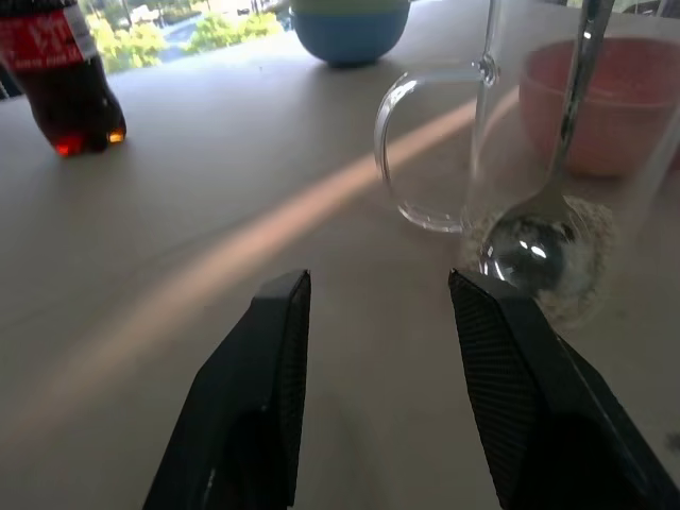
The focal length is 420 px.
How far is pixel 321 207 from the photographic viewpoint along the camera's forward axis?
250 mm

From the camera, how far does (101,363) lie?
0.17 meters

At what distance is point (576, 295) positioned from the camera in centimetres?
16.0

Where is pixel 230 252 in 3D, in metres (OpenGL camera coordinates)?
(-0.058, 0.007, -0.223)

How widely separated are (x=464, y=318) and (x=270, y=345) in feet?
0.15

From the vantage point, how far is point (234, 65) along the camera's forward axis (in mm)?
497

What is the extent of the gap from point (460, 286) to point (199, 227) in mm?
184

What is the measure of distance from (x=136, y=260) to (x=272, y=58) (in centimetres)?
37.5

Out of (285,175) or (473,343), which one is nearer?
(473,343)

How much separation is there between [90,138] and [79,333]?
0.21 m

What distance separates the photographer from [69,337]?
0.18 meters

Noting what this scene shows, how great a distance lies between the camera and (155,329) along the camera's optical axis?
0.606 feet

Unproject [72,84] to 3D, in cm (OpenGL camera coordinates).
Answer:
(-19.2, 13.1, -29.6)

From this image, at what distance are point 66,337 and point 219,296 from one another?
6.7 centimetres

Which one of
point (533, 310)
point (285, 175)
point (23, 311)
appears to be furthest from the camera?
point (285, 175)

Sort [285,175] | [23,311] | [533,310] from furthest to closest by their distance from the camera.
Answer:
[285,175], [23,311], [533,310]

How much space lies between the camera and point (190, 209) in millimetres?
258

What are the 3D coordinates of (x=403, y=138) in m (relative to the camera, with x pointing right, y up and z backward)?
(0.046, 0.095, -0.313)

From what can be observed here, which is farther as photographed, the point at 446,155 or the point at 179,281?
the point at 446,155

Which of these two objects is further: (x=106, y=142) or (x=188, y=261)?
(x=106, y=142)

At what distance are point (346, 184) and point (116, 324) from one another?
15.3 centimetres

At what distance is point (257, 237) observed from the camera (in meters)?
0.23

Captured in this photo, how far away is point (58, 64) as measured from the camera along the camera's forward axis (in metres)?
0.28
